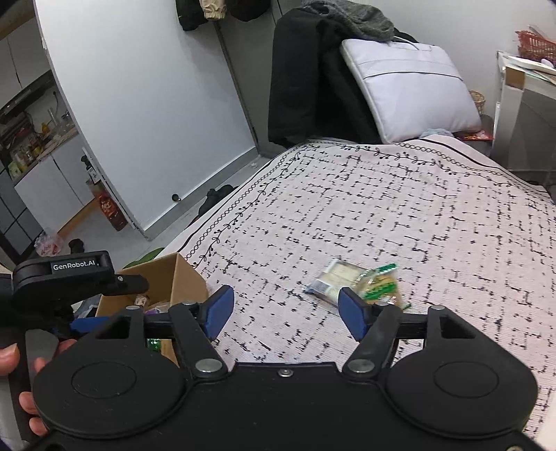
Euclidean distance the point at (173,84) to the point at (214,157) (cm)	52
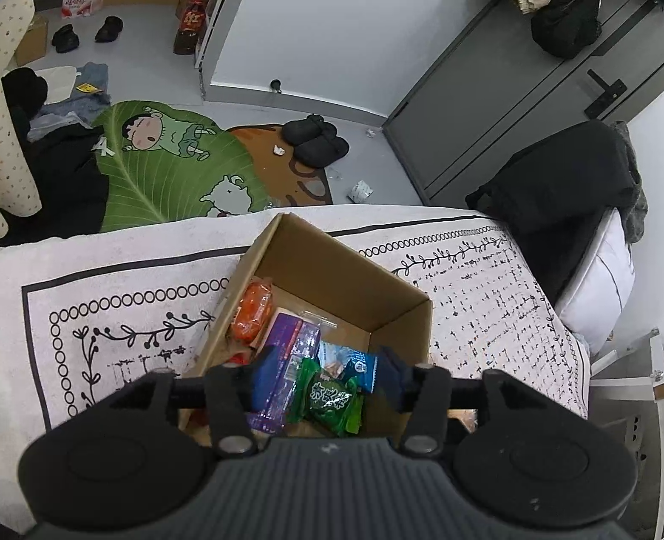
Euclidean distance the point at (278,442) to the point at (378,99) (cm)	157
